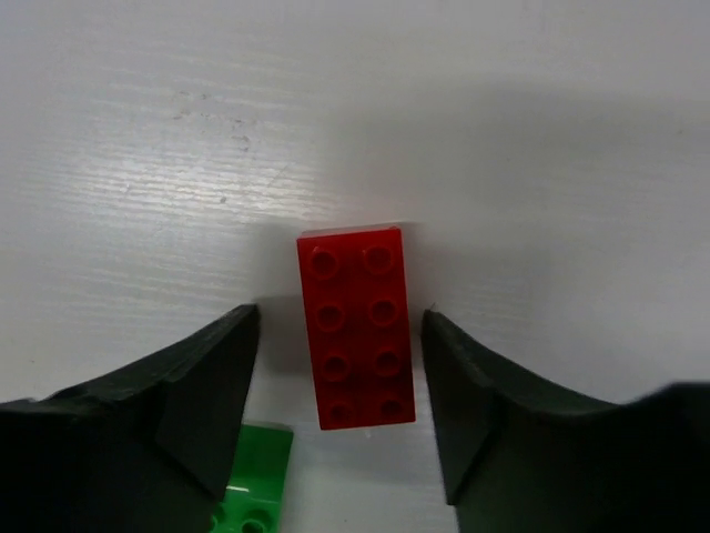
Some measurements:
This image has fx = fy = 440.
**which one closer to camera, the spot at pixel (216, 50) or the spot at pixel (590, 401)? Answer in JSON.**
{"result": "spot at pixel (590, 401)"}

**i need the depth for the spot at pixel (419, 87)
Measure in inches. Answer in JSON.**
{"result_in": 5.5}

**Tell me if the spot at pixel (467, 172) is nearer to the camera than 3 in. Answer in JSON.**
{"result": false}

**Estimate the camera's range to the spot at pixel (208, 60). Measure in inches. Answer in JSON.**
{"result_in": 5.4}

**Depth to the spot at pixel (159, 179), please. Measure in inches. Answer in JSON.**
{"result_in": 5.7}

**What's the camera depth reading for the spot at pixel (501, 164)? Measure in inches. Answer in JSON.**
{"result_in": 5.7}

